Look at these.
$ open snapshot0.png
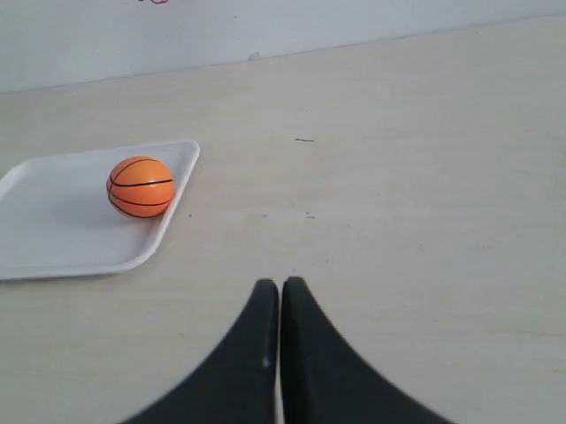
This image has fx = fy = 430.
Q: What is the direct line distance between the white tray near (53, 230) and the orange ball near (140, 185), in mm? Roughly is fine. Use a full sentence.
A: distance from the white tray near (53, 230) to the orange ball near (140, 185) is roughly 119 millimetres
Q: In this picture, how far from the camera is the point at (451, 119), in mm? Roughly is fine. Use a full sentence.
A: Along the camera's viewing axis, the point at (451, 119) is 427 millimetres out.
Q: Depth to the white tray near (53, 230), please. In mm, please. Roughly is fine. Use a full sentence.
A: The white tray near (53, 230) is at a depth of 448 millimetres.
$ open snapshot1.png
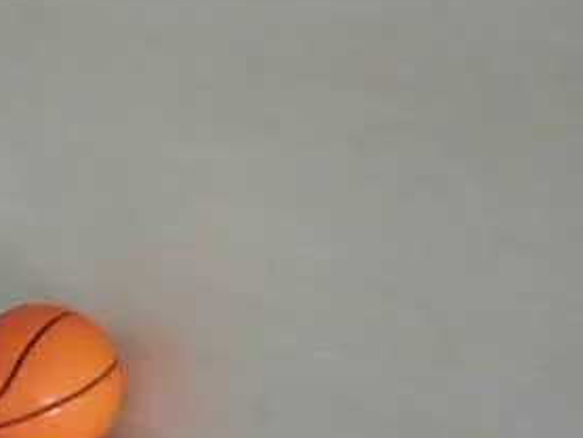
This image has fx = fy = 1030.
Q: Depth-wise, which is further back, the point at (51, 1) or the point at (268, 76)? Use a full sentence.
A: Of the point at (51, 1) and the point at (268, 76), the camera is farther from the point at (51, 1).
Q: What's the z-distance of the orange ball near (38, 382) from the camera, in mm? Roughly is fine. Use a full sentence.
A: The orange ball near (38, 382) is at a depth of 317 millimetres.
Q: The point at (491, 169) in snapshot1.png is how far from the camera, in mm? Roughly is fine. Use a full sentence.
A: The point at (491, 169) in snapshot1.png lies at roughly 289 millimetres from the camera.
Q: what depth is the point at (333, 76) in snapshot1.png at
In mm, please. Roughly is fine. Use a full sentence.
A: From the lens, the point at (333, 76) in snapshot1.png is about 330 millimetres away.
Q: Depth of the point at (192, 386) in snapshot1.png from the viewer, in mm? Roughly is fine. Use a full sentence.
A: Looking through the camera, the point at (192, 386) in snapshot1.png is about 348 millimetres away.
